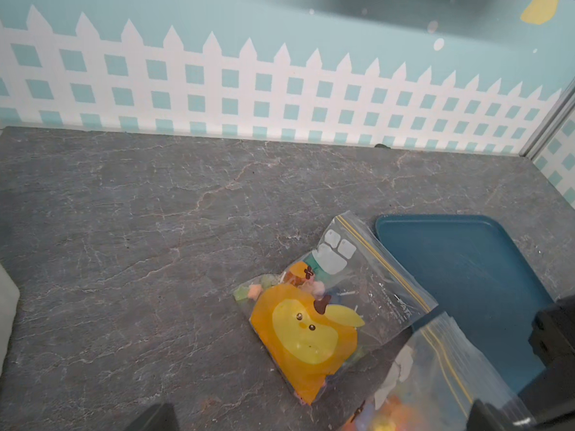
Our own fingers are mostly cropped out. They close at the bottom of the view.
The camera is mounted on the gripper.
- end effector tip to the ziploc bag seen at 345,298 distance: 0.31 metres
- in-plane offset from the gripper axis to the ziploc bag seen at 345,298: right 0.03 metres; down 0.16 metres
